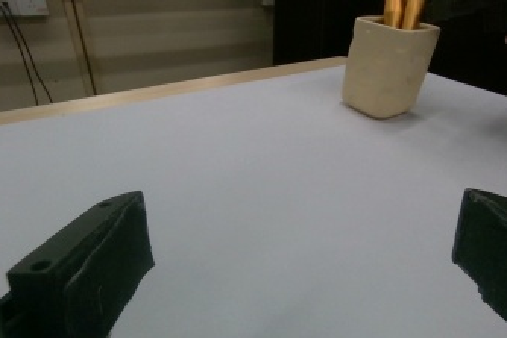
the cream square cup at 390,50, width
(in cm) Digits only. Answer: 9.4
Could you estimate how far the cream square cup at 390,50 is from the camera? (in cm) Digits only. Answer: 36.7
